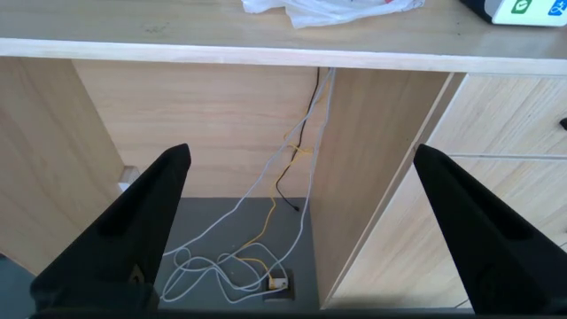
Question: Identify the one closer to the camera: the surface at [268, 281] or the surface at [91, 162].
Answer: the surface at [91, 162]

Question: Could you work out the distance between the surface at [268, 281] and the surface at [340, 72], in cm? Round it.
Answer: 76cm

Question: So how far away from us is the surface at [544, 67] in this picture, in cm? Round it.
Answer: 30cm

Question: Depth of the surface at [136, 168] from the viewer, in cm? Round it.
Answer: 115cm

